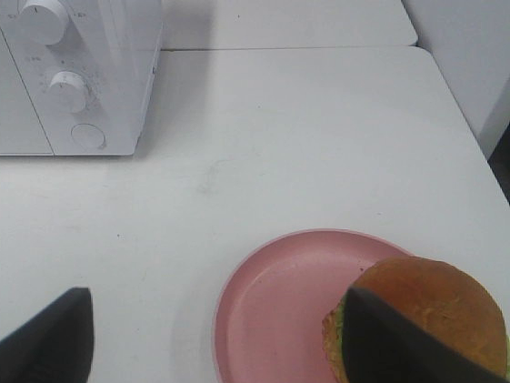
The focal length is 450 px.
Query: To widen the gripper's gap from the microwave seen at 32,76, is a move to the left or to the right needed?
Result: right
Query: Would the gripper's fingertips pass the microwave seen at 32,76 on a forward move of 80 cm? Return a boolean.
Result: true
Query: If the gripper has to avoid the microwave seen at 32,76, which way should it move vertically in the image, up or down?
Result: down
